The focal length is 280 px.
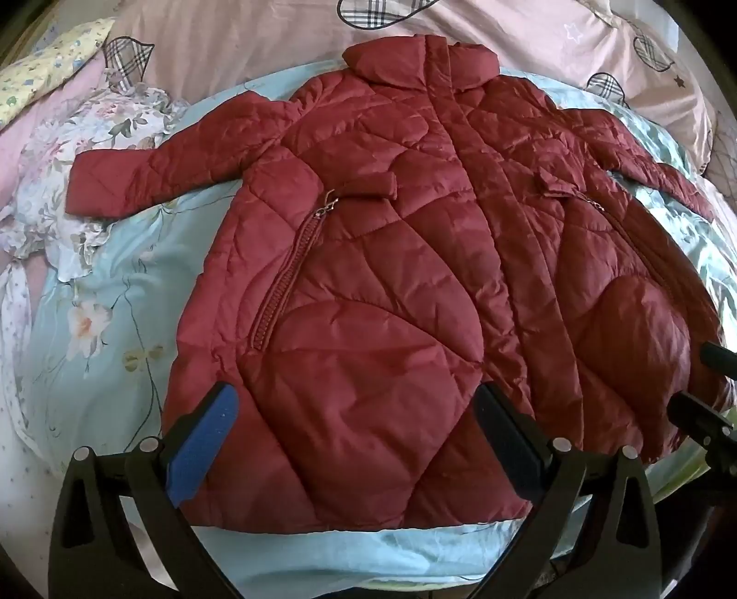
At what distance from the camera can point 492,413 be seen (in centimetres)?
8.9

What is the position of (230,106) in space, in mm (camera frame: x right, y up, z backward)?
(-183, 287, -314)

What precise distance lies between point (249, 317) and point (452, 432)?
0.15 metres

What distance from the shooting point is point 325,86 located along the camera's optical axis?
33.7cm

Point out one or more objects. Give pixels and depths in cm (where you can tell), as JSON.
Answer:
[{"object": "dark red quilted coat", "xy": [392, 257], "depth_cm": 21.0}, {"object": "pale blue floral sheet", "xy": [106, 322]}, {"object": "yellow flowered pillow", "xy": [41, 78]}]

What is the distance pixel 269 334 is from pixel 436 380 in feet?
0.37

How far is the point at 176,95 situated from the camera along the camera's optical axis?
40.3 cm

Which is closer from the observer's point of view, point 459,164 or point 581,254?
point 581,254

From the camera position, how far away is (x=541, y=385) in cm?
15.6

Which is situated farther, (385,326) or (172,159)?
(172,159)

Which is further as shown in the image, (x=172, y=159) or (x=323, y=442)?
(x=172, y=159)

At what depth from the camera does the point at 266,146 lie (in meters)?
0.30

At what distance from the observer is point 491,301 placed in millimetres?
194

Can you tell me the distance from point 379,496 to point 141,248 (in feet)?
1.27

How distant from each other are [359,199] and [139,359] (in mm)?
269

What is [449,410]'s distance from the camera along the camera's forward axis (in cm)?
15.6

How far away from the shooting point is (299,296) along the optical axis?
204 mm

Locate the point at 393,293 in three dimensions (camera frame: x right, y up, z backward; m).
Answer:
(0.026, 0.006, -0.198)
